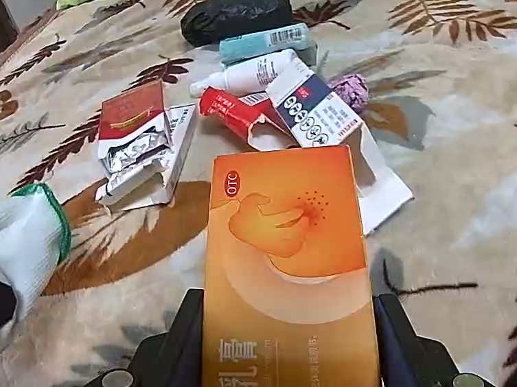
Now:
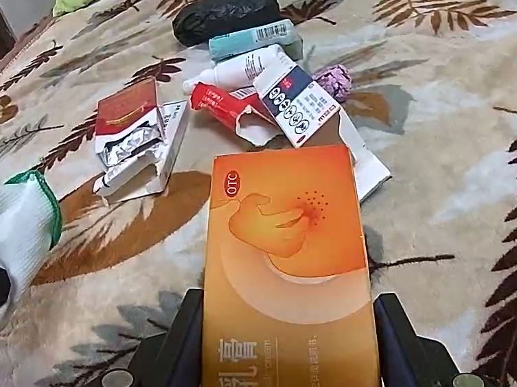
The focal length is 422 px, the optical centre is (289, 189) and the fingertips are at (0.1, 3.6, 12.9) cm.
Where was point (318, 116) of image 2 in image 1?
[338, 130]
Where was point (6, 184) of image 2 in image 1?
[12, 196]
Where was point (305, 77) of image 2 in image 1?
[322, 87]
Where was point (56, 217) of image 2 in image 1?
[64, 233]
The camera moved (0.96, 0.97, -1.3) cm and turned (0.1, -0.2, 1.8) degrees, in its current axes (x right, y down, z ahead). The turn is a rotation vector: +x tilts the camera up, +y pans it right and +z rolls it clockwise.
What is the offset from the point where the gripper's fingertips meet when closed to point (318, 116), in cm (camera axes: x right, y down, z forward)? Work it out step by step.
Match in image 1: (338, 130)
Lens distortion: small
Corrected for the turn = (338, 130) rotated by (-0.1, 0.2, -1.8) degrees = (338, 129)
Disparity in x = 338 - 318 = 20 px
Pixels from centre = 338 - 289 = 49 px
Depth = (focal length * move right - pixels from centre * move ahead) / disparity = (422 * 0.96 - 49 * (-1.3)) / 20 = (405.12 - (-63.7)) / 20 = 468.82 / 20 = 23.4 cm
Right of the camera = (x - centre x) * depth / focal length = (318 - 289) * 23.4 / 422 = 1.6 cm
Down from the camera = (y - centre y) * depth / focal length = (116 - 189) * 23.4 / 422 = -4.0 cm
Offset = (right, down, depth) - fingertips = (1.6, -4.0, 23.4) - (0.1, 3.6, 12.9) = (1.5, -7.6, 10.5) cm
Between the fingers? no
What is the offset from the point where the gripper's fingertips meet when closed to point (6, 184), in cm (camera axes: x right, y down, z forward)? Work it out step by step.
Match in image 1: (12, 196)
Lens distortion: too large to triangulate
Depth by eye: about 17.4 cm
Right of the camera: about -13.9 cm
Down from the camera: about -0.2 cm
Offset = (right, down, depth) - fingertips = (-13.9, -0.2, 17.4) - (0.1, 3.6, 12.9) = (-14.0, -3.8, 4.5) cm
Between the fingers? no
